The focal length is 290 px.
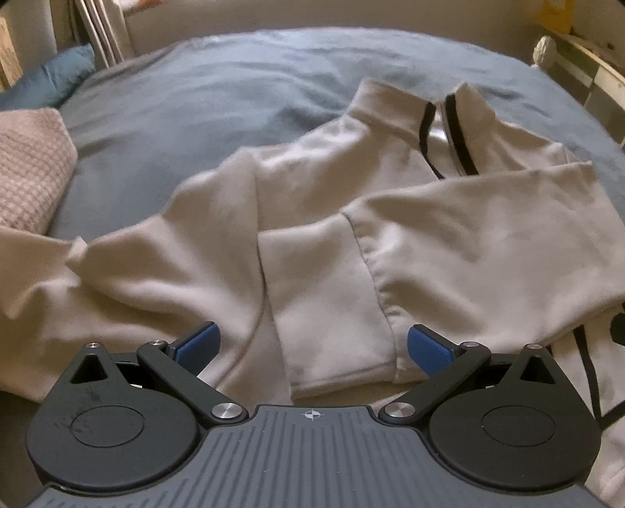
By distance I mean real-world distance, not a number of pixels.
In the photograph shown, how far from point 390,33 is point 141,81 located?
24.66 inches

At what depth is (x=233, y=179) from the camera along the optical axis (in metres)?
0.214

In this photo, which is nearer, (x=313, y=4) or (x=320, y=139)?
(x=320, y=139)

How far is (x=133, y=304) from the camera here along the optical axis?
0.581 ft

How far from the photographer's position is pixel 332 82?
0.381 metres

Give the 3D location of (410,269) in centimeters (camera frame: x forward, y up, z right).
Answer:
(18.7, -0.9, 6.4)

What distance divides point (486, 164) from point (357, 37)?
0.508 m

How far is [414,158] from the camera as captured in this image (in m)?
0.262

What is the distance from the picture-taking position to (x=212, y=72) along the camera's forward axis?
17.06 inches

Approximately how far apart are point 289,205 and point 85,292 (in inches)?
7.09

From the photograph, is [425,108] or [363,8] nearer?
[425,108]

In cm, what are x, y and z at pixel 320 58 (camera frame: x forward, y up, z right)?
(45.0, 36.4, 1.2)

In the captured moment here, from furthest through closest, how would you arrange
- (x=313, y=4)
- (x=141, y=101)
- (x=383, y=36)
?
(x=313, y=4)
(x=383, y=36)
(x=141, y=101)

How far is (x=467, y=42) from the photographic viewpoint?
1058mm

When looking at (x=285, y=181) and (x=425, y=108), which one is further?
(x=425, y=108)

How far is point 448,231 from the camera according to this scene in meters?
0.216

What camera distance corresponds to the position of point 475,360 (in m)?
0.083

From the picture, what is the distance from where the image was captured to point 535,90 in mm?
450

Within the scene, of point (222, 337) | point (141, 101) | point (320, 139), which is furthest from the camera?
point (141, 101)

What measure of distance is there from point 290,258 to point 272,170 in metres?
0.079

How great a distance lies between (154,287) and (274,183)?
12.1 cm

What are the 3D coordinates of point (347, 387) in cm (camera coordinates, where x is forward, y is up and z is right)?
(16.2, -7.8, 2.0)

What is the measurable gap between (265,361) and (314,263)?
7.2 cm
